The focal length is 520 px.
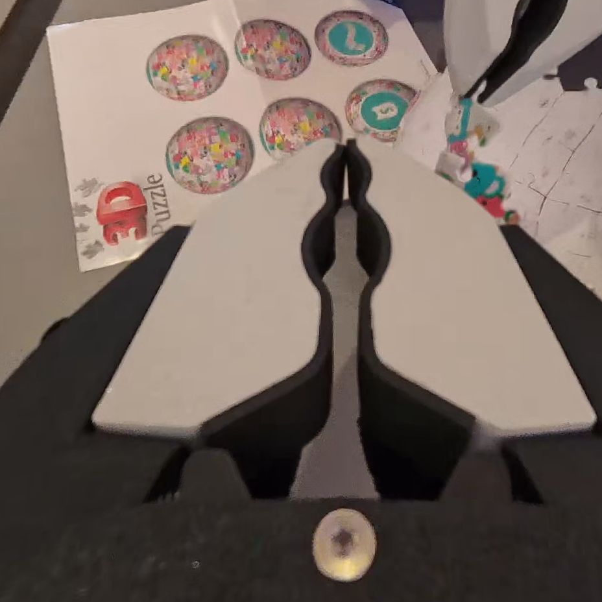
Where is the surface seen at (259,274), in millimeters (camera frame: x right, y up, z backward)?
(-6, 6, -87)

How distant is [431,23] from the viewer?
0.993 ft

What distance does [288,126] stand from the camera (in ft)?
0.91

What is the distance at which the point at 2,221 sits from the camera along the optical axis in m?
0.26

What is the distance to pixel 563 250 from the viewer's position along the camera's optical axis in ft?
0.83

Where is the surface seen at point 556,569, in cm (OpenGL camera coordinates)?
(2.4, -2.3, -5.2)

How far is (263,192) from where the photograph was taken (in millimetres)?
103

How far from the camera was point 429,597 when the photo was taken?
0.05 meters

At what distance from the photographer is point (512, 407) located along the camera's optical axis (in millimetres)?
68

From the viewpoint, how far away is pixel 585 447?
0.06 meters

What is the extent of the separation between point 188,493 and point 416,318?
37 millimetres

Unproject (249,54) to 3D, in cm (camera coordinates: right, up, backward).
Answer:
(-3.0, 14.5, -28.3)

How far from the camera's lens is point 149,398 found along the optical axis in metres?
0.07
